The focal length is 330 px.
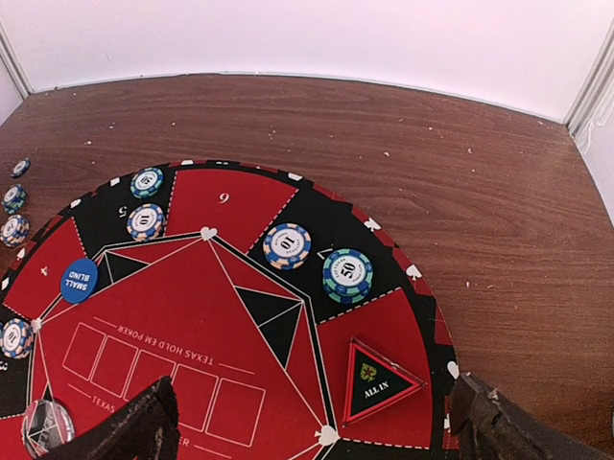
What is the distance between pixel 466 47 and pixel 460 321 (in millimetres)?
397

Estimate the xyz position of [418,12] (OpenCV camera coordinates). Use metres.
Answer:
(0.151, -0.304, 0.375)

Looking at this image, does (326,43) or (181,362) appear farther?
(326,43)

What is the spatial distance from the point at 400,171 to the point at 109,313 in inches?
12.86

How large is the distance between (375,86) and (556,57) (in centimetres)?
31.2

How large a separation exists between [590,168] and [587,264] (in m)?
0.200

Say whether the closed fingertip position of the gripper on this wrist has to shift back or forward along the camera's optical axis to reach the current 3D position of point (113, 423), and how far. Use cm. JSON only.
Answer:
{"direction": "back", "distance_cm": 3.2}

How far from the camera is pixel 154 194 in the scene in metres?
0.324

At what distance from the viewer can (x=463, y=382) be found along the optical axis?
87 millimetres

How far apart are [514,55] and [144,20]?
606 mm

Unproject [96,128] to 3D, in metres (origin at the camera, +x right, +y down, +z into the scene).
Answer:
(-0.327, -0.150, 0.405)

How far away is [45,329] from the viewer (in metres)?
0.231

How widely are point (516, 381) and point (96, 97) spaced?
2.328ft

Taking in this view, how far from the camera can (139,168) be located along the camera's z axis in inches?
13.83

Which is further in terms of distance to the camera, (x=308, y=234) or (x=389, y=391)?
(x=308, y=234)

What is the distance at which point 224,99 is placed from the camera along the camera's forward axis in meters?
0.429

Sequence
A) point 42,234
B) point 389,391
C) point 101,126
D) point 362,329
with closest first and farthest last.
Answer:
point 389,391 → point 362,329 → point 42,234 → point 101,126

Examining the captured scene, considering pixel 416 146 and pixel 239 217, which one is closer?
pixel 239 217

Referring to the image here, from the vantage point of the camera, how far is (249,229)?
29.8cm

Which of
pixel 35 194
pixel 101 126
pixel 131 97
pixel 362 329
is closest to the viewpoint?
pixel 362 329

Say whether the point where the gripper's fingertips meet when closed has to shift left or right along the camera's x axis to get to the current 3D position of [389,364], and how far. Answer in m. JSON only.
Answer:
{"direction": "right", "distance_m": 0.056}

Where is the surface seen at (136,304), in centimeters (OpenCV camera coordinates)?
(-15.4, 6.8, 25.3)

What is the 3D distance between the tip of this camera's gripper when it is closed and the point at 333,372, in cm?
14.4

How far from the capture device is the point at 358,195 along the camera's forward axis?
1.063 feet

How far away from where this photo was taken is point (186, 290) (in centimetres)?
26.2

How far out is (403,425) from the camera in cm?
20.0

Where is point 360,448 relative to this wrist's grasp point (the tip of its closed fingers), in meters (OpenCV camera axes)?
(0.033, 0.102, 0.100)
